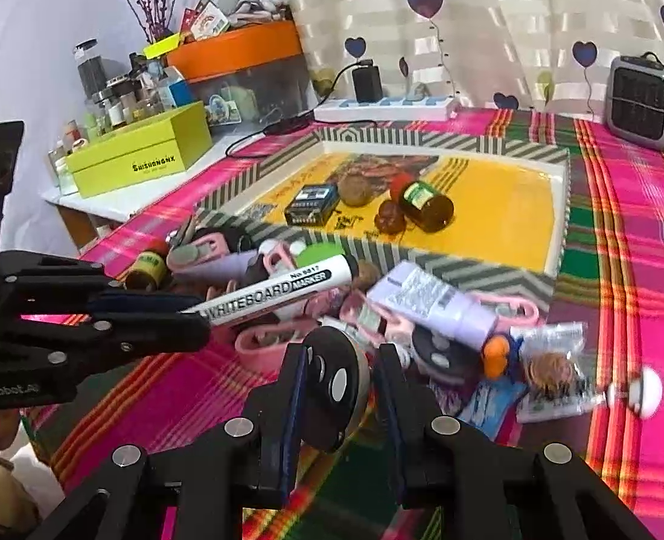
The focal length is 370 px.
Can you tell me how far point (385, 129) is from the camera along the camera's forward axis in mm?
431

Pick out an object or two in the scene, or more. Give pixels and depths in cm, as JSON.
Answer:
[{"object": "lime-green box", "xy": [139, 156], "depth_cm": 57.2}, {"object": "power strip", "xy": [387, 108], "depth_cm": 58.3}]

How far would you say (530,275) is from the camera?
18.6 cm

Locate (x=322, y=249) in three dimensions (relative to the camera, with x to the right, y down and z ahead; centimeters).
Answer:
(-0.6, -1.4, 25.3)

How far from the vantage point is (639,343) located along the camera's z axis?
0.163 meters

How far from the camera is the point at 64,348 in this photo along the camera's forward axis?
0.115 m

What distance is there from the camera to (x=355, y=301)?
21.7 cm

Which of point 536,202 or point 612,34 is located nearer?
point 536,202

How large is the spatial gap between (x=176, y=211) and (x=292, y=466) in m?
0.434

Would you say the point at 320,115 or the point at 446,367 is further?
the point at 320,115

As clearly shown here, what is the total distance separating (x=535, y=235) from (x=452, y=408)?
0.566ft

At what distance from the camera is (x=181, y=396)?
0.674 ft

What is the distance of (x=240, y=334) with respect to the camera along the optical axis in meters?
0.227

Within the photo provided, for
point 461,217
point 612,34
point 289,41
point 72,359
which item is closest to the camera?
point 72,359

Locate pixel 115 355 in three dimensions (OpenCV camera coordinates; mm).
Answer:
(-89, 36, 132)

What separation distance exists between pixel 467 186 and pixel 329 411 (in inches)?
11.59

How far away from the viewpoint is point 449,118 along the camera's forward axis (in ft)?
1.827

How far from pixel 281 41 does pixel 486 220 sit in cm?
56.7
